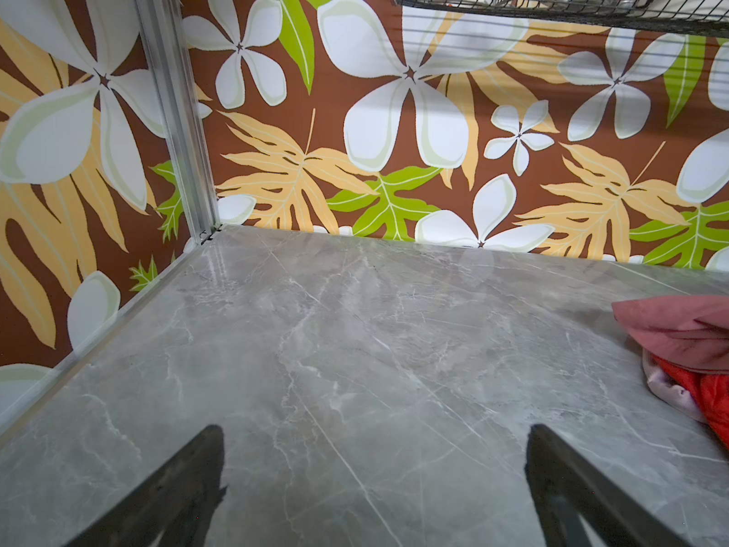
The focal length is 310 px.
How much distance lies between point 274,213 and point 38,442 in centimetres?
38.3

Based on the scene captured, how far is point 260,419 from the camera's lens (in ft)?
0.800

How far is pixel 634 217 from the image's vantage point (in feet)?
1.570

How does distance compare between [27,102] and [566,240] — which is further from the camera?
[566,240]

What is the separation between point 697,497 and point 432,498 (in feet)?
0.626

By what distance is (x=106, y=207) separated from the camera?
363 mm

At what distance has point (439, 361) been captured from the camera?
0.298m

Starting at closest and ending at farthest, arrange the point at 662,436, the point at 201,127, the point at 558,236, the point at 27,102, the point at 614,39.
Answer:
the point at 662,436
the point at 27,102
the point at 614,39
the point at 201,127
the point at 558,236

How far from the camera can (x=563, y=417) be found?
0.256 metres

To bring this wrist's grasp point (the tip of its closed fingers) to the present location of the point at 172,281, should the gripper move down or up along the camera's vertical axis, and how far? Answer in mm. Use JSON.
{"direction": "up", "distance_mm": 42}

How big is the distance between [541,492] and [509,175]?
0.464 m

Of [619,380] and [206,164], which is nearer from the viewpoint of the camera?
[619,380]

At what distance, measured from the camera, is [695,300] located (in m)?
0.266

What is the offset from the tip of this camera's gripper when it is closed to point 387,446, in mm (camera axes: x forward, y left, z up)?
(136, -15, -72)

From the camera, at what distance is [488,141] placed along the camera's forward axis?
1.458ft

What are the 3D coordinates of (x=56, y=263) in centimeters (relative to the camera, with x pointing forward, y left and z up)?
(31.3, 30.4, 1.0)

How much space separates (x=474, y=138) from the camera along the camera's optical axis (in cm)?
44.4

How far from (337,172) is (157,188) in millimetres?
258

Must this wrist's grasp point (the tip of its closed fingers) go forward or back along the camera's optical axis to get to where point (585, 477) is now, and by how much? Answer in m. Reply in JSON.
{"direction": "back", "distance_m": 0.024}

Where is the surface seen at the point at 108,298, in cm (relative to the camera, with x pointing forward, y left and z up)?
(37.7, 30.6, -2.8)

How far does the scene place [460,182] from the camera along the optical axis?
480 millimetres

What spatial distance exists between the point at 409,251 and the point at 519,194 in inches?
7.80

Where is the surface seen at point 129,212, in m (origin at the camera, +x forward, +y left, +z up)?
(0.397, 0.297, 0.073)

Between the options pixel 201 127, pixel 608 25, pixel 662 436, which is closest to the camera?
pixel 662 436

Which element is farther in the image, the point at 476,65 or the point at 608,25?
the point at 476,65

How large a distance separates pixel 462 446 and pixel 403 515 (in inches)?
2.58

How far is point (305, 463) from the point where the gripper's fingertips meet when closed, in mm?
152
